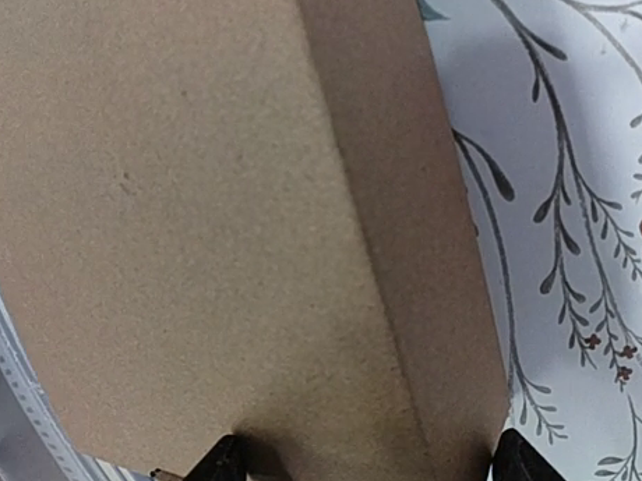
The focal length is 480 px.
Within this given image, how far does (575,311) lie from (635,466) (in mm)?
57

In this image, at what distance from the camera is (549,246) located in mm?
100

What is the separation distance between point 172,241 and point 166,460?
2.72 inches

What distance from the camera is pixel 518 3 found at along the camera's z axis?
0.086 metres

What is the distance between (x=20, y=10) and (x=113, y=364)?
0.087m

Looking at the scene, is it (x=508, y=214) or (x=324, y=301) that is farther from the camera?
(x=508, y=214)

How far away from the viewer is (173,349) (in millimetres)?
93

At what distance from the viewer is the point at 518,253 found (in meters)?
0.104

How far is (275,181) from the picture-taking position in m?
0.067

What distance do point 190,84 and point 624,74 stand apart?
0.084m

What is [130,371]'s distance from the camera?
105 mm

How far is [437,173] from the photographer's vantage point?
89 mm

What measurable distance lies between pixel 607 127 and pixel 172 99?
0.279 ft

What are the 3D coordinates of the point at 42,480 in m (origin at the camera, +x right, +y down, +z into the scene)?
(-0.283, 0.242, 0.384)

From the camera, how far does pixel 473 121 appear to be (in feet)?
0.326

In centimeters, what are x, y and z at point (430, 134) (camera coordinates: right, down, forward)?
(2.1, -2.1, 8.9)

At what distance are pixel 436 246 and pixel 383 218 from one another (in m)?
0.019

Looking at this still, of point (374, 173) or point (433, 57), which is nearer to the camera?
point (374, 173)

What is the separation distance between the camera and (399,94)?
0.260 ft

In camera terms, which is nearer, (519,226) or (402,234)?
(402,234)

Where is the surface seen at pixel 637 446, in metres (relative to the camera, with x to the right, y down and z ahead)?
(0.086, 0.059, 0.103)
